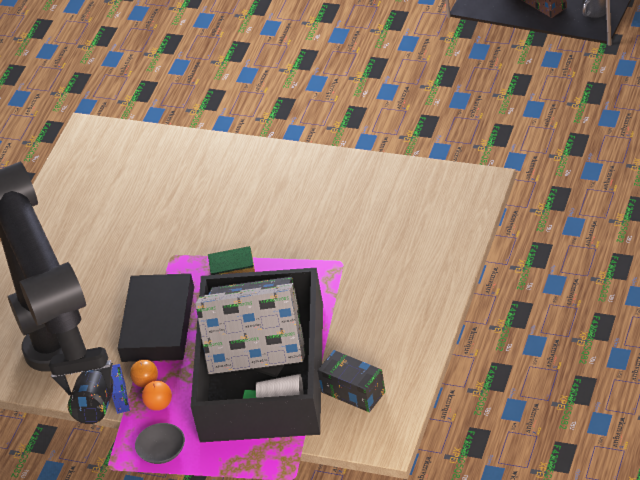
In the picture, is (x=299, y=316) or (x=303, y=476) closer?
(x=299, y=316)

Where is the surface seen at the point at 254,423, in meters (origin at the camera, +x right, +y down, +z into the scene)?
(-0.139, 0.389, 4.620)

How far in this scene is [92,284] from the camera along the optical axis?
5.045 meters

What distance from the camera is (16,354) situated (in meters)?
4.919

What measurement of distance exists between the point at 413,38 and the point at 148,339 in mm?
1947

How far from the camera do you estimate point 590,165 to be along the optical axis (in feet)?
19.693

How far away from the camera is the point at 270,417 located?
4.605 metres

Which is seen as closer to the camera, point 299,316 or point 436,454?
point 299,316

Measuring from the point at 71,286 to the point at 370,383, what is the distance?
731mm

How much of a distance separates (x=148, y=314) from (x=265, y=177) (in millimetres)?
527

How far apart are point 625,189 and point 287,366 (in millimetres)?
1506

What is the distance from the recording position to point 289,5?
665.6 centimetres

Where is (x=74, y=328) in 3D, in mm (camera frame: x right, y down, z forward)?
(-486, 175, 4317)

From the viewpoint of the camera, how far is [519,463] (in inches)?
208.90

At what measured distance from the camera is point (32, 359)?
191.12 inches

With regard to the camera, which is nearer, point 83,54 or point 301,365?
point 301,365

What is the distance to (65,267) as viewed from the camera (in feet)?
14.026
